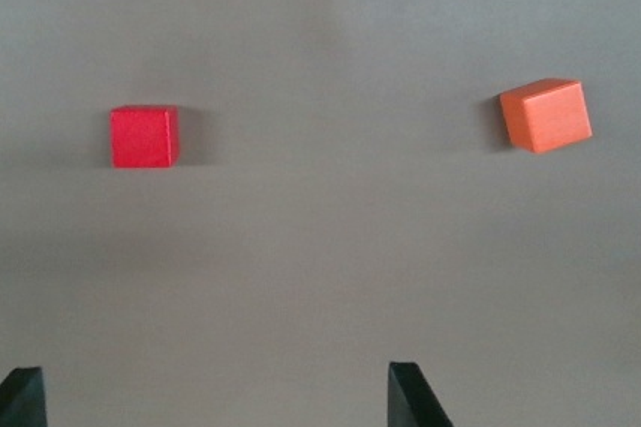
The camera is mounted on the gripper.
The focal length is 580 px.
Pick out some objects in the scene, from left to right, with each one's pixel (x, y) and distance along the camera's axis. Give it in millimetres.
red cube: [143, 137], 474 mm
orange cube: [548, 114], 472 mm

